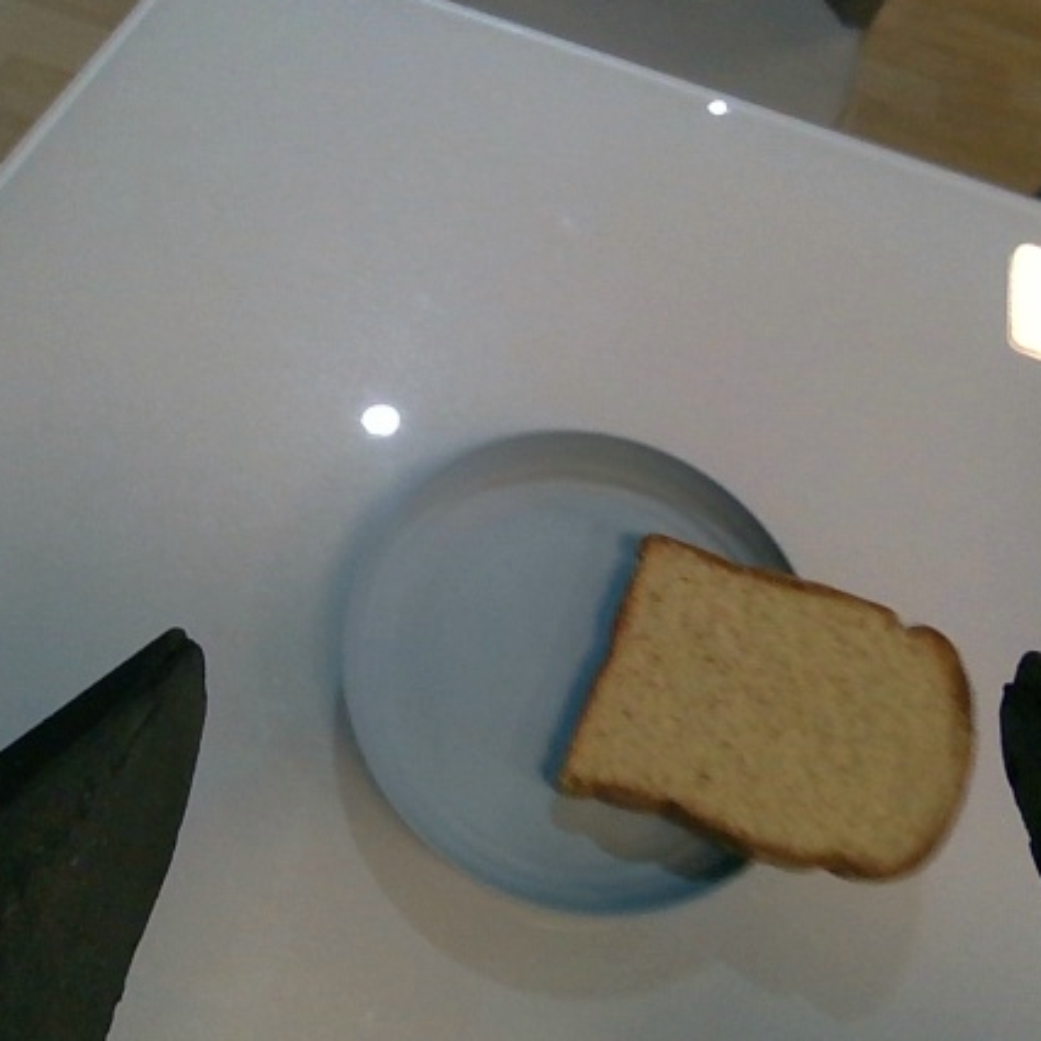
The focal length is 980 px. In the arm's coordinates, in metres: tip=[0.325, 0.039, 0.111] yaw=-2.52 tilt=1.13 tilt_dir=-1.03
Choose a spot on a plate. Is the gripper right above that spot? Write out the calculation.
Plate: at (452, 678)
Where the gripper would land: (368, 988)
Offset right in the picture: about 0.024 m
Offset up in the picture: about 0.114 m
Picture right, in the arm's axes = (cos(yaw), sin(yaw)) = (cos(-2.52), sin(-2.52)) = (-0.813, -0.582)
Picture up, in the arm's axes = (-sin(yaw), cos(yaw)) = (0.582, -0.813)
Move = offset right * picture right + offset up * picture up = 0.024 * (-0.813, -0.582) + 0.114 * (0.582, -0.813) = (0.047, -0.107) m
New position = tip + move = (0.325, 0.039) + (0.047, -0.107) = (0.372, -0.068) m
Length of the move = sqrt(0.047^2 + (-0.107)^2) = 0.117 m
Lined up (within 0.02 m)? 0.117 >= 0.02, so no
